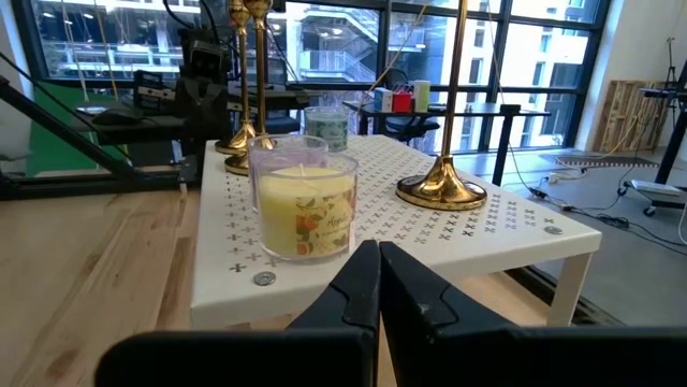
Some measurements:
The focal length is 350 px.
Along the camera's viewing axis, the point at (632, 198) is 3.17 meters out.
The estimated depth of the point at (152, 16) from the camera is 3.12 meters.
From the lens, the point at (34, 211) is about 0.58 meters away.
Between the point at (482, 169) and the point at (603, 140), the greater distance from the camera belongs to the point at (603, 140).
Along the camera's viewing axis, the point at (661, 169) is 3.13 meters out.
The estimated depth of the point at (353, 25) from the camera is 3.72 meters.
